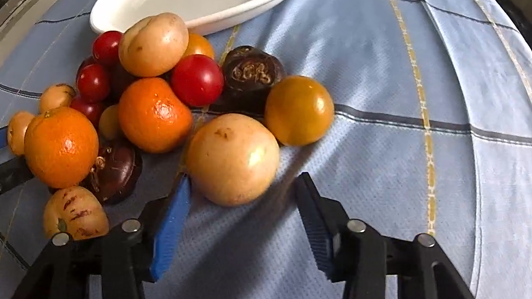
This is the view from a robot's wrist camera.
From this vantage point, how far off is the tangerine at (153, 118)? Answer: About 12.5 cm.
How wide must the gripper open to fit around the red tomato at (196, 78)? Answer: About 3.0 cm.
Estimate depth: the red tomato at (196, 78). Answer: About 13.1 cm.
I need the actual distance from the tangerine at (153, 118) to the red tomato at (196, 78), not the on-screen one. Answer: About 3.2 cm.
